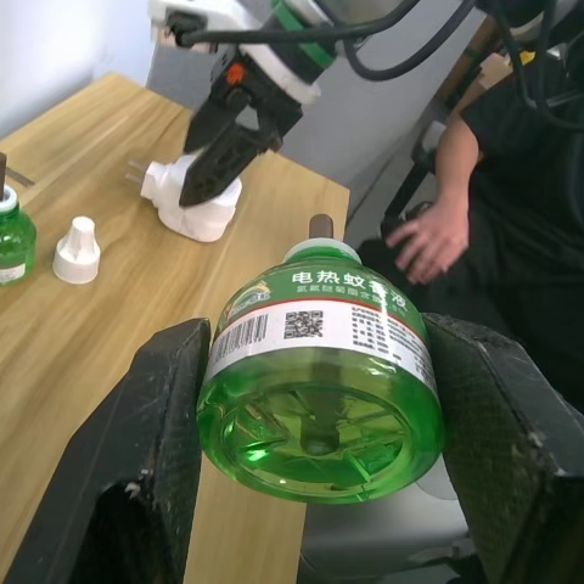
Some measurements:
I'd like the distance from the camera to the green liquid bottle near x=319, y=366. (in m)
0.071 meters

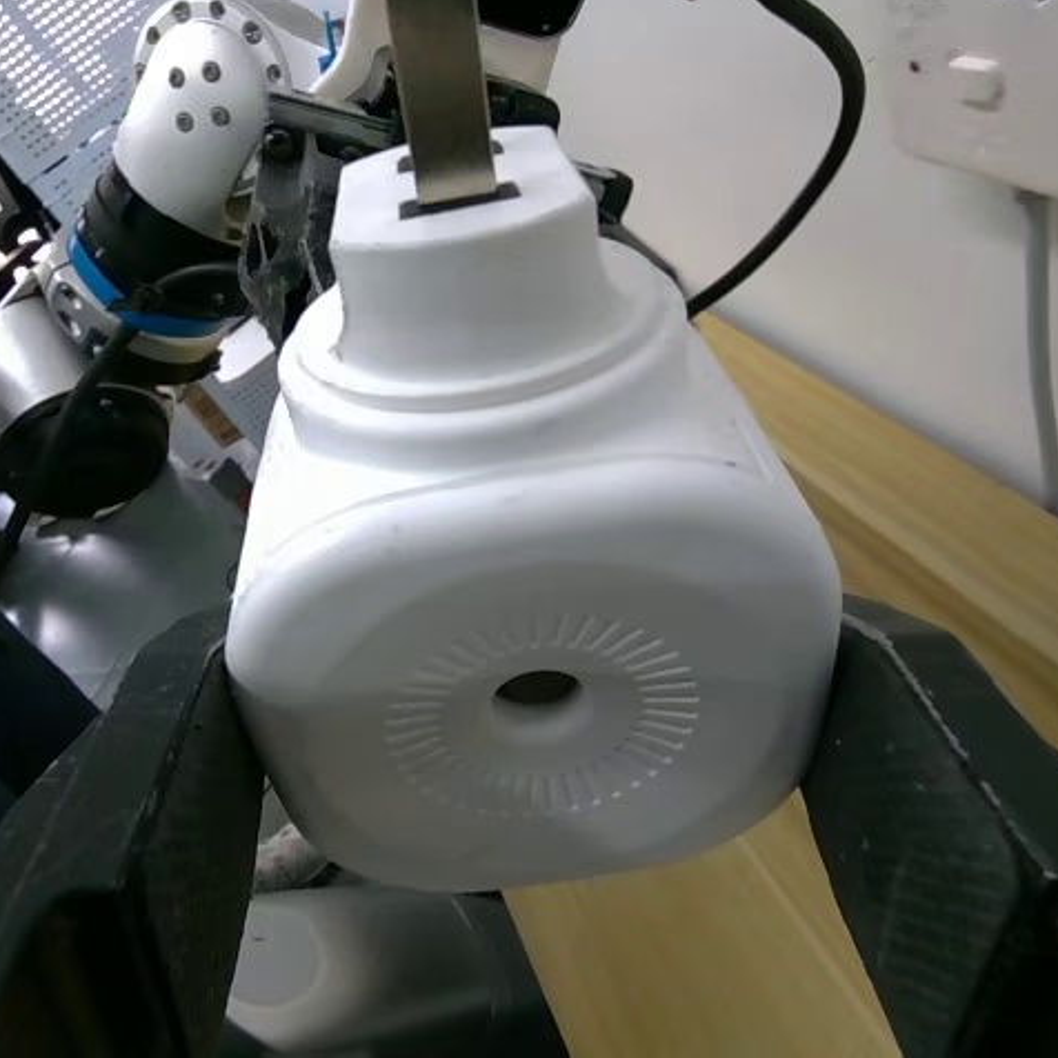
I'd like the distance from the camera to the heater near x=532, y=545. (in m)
0.069 meters

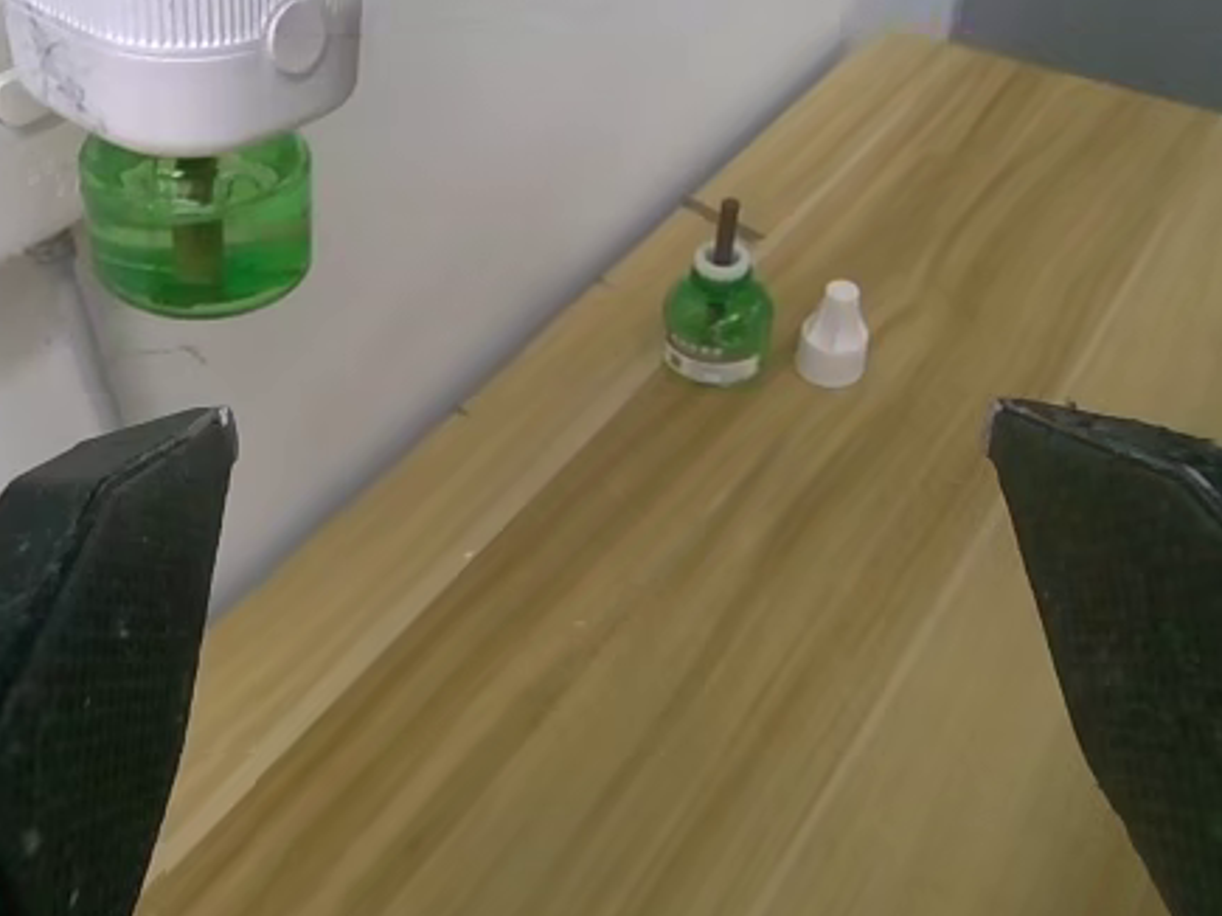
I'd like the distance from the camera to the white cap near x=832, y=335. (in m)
0.425 meters

